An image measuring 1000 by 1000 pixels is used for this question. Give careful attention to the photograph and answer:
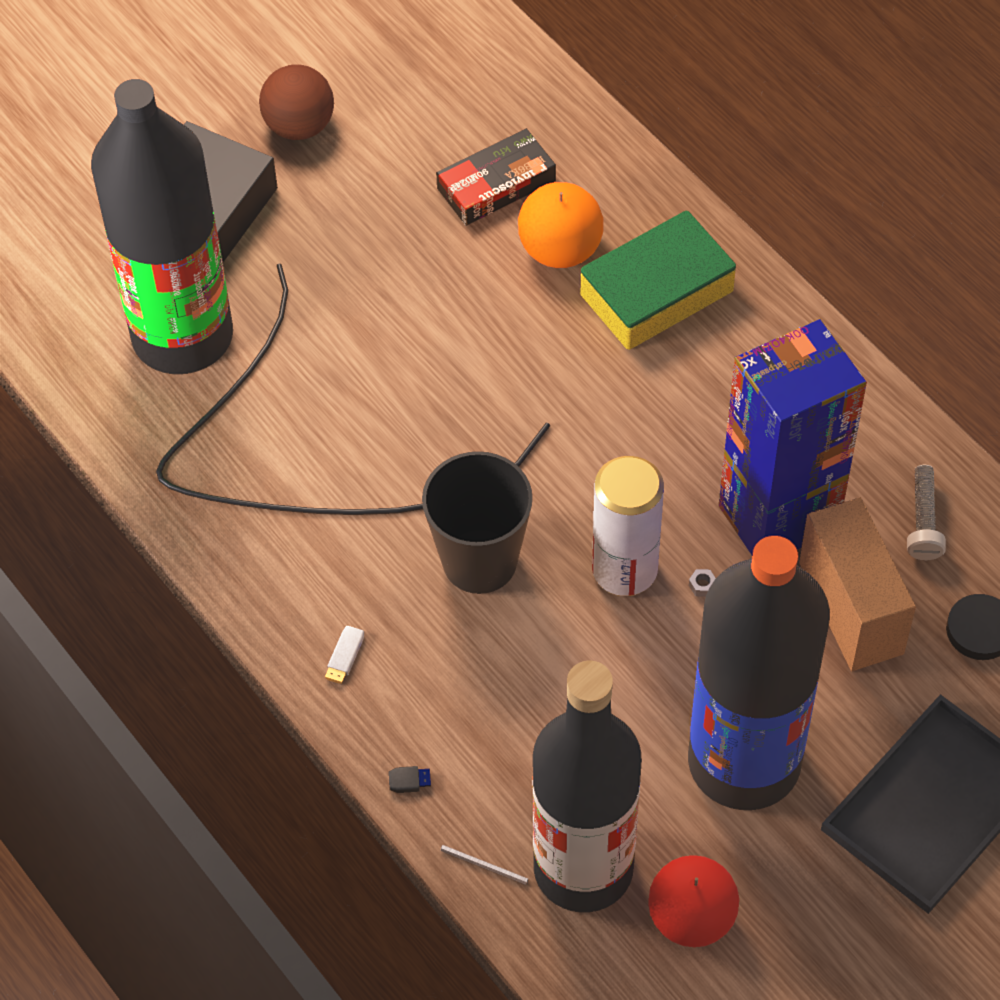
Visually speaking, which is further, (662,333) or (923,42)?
(923,42)

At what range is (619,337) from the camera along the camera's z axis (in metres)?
2.230

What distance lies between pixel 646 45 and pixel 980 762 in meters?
1.666

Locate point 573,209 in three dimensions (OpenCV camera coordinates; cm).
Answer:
(6.2, -24.6, 222.7)

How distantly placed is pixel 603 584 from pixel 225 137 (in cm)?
54.2

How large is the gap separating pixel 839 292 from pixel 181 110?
1134 millimetres

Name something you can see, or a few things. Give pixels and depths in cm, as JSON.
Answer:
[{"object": "box", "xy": [858, 583], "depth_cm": 201.9}, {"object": "plug", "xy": [344, 654], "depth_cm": 207.3}]

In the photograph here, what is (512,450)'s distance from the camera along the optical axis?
7.150ft

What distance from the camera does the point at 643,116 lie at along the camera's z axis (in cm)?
340.6

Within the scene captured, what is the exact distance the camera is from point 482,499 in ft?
6.903

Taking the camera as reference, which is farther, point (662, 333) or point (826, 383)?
point (662, 333)

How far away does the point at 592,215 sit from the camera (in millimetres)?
2234

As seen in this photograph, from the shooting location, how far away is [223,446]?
7.170 ft

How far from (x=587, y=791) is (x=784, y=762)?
0.704 feet

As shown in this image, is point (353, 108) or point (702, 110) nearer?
point (353, 108)

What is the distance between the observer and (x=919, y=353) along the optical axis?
126.21 inches

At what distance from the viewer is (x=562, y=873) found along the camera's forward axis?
191.1 cm

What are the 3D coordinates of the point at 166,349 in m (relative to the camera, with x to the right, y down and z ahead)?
(-0.279, -0.126, 2.193)
